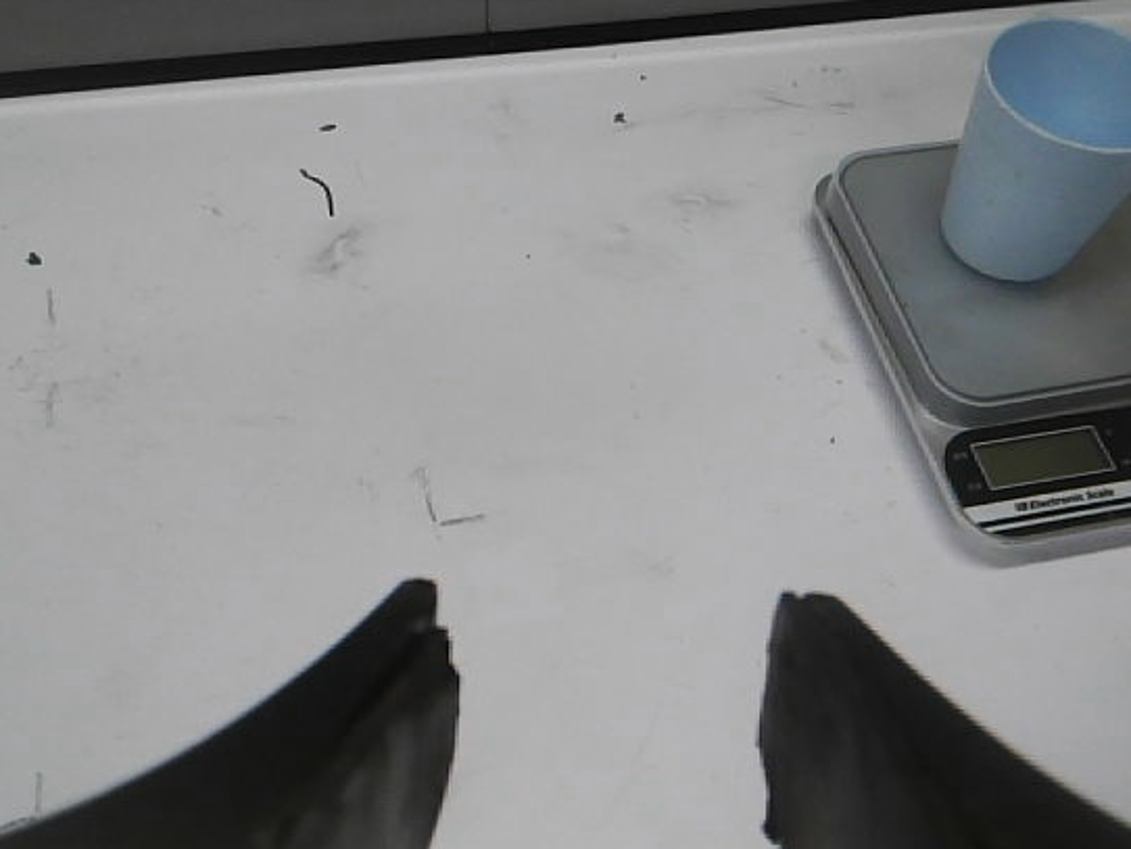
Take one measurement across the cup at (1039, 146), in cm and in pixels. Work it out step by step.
Actual size ≈ 6.5 cm
Endpoints: (970, 112), (1129, 192)
Size in pixels = √((1129 - 970)² + (192 - 112)²) = 178 px
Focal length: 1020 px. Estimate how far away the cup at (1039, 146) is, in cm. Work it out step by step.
Distance = focal length × actual size / size in pixels = 1020 × 6.5 / 178 = 37.2 cm
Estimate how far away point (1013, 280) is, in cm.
43.2
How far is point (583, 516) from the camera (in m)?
0.40
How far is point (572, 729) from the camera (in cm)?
35.1
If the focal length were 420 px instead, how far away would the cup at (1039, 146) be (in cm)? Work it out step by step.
Distance = focal length × actual size / size in pixels = 420 × 6.5 / 178 = 15.3 cm
